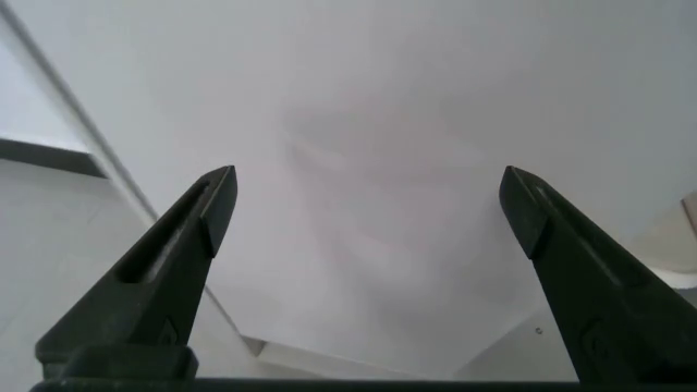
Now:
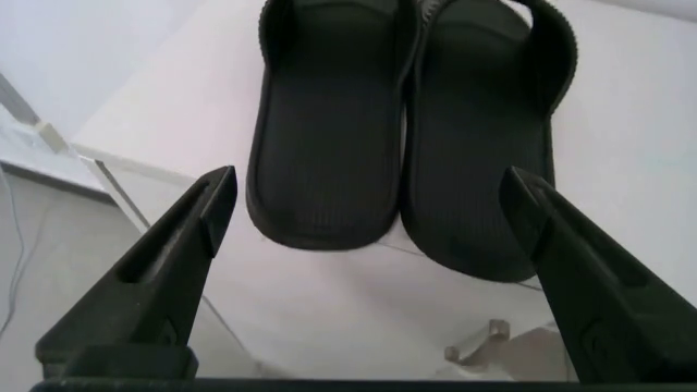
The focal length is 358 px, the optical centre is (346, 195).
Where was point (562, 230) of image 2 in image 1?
on the gripper
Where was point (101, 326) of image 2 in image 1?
on the gripper
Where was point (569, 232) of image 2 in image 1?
on the gripper
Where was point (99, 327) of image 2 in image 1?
on the gripper
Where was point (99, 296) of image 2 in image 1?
on the gripper
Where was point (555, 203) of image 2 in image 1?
on the gripper
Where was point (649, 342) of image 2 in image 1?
on the gripper
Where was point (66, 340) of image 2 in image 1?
on the gripper
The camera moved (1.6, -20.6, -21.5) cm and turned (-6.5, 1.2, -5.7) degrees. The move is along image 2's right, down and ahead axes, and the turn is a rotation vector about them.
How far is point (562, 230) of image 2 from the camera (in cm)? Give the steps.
Same point in image 1: it moves with the camera, so can't triangulate
Estimated depth ≈ 9.2 cm
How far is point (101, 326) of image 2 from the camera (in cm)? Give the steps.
Same point in image 1: it moves with the camera, so can't triangulate
Estimated depth ≈ 6.4 cm
